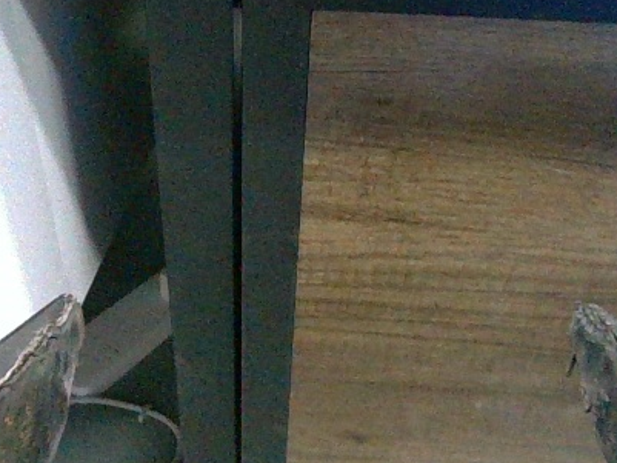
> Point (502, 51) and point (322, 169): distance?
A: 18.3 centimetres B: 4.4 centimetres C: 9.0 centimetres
C
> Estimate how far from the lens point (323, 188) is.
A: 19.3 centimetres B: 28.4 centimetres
B
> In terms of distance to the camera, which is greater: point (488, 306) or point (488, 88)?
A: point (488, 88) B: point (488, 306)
B
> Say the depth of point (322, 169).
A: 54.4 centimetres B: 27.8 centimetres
B
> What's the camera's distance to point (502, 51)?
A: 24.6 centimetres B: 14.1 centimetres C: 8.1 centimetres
A
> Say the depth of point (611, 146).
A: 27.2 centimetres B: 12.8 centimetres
A
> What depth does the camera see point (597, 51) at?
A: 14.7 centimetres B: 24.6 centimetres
B
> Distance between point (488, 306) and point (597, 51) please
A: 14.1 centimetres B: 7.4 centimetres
A
